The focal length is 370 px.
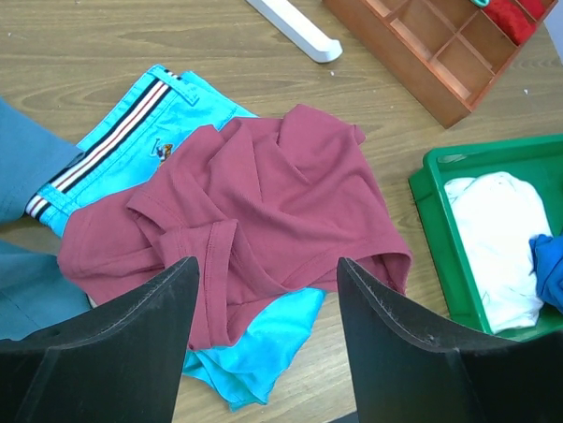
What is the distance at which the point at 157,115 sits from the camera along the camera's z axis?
0.372 metres

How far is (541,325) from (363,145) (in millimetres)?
321

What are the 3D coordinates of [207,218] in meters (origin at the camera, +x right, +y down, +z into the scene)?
(-0.066, 0.006, 0.328)

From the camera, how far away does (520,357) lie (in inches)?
1.54

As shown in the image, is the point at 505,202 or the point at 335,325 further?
the point at 505,202

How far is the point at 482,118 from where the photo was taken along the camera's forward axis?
566mm

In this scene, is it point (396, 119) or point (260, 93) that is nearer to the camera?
point (260, 93)

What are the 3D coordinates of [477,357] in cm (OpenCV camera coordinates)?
(2.3, 1.8, 4.3)

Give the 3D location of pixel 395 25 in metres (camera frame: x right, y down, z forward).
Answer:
(0.173, -0.282, 0.558)

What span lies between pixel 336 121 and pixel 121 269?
0.896 ft

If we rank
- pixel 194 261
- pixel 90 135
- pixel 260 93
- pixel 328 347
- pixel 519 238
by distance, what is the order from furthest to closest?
pixel 519 238 > pixel 260 93 > pixel 328 347 > pixel 90 135 > pixel 194 261

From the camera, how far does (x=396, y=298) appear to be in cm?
9.7

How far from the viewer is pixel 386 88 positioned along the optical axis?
52.4 cm

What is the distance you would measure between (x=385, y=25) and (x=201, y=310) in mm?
433

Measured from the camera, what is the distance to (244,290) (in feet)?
1.130

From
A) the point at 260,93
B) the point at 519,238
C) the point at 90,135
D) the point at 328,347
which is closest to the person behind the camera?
the point at 90,135

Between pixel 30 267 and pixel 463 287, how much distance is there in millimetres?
432

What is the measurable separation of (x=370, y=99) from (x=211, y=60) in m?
0.219

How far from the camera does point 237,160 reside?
1.141ft

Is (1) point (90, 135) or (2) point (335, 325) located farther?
(2) point (335, 325)

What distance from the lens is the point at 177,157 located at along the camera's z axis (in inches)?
12.98

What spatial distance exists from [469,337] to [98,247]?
29.4 centimetres

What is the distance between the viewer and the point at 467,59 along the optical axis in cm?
54.0
